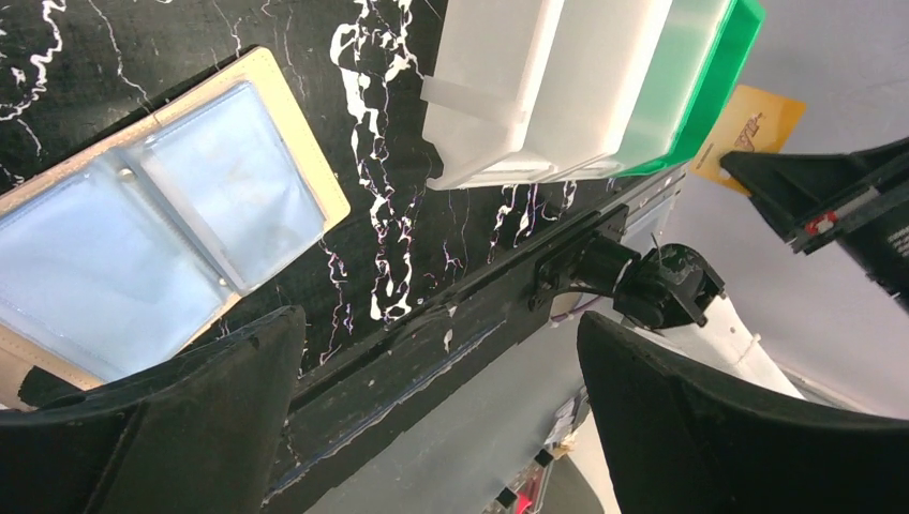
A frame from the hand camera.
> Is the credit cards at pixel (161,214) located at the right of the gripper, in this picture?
Nope
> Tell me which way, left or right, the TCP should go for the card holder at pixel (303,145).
Left
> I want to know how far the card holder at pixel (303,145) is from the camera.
Around 241 mm
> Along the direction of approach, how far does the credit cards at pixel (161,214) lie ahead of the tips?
Around 63 mm
